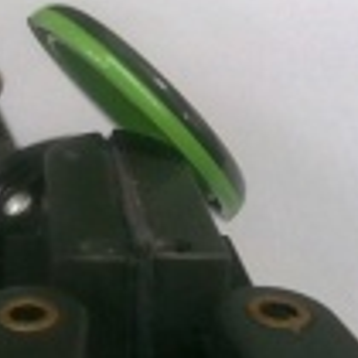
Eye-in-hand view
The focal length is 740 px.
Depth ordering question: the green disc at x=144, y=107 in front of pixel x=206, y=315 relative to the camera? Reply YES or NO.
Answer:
NO
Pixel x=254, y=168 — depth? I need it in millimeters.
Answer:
About 249 millimeters from the camera.
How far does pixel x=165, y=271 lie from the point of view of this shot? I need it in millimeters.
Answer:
It's about 94 millimeters away.
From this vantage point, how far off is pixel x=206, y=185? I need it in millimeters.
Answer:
It's about 122 millimeters away.
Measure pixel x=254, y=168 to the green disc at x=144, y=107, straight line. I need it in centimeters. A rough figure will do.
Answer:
It's about 13 centimeters.
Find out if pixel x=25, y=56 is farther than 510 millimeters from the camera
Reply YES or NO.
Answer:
NO
